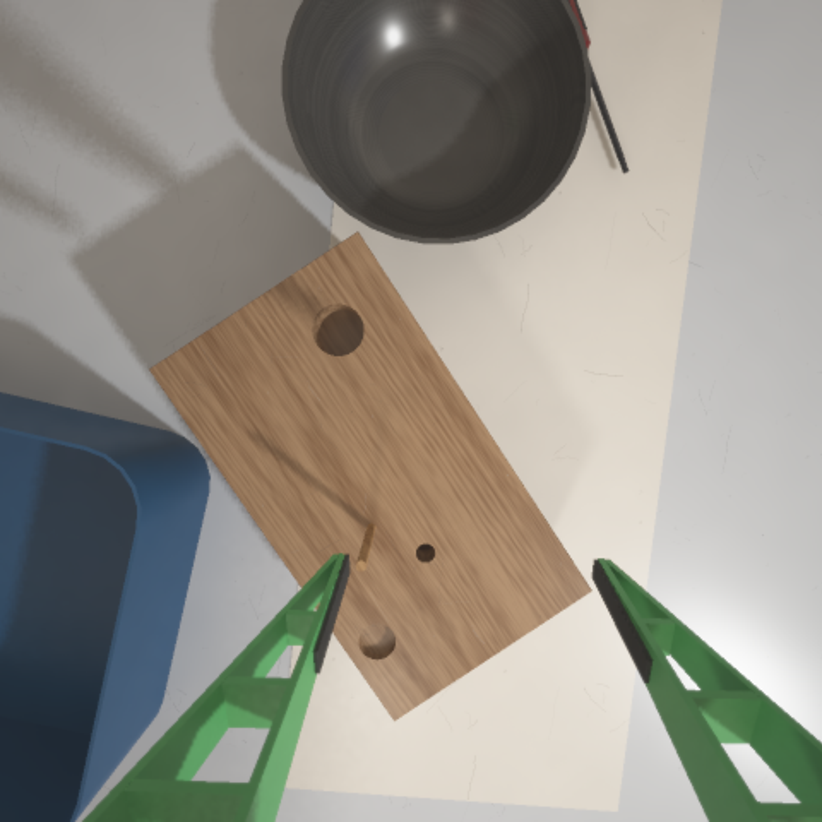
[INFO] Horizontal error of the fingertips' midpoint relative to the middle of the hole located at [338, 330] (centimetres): 9.9
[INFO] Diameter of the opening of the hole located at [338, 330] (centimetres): 2.5
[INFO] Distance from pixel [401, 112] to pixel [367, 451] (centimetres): 21.8
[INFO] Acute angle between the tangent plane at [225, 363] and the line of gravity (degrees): 90
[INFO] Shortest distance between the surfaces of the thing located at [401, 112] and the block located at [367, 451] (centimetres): 1.0
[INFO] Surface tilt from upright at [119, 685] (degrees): 0
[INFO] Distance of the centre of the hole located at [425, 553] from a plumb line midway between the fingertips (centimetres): 3.0
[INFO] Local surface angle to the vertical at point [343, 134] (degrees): 47
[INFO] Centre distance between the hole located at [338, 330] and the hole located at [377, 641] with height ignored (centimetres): 15.8
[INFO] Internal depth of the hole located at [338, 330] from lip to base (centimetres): 1.8
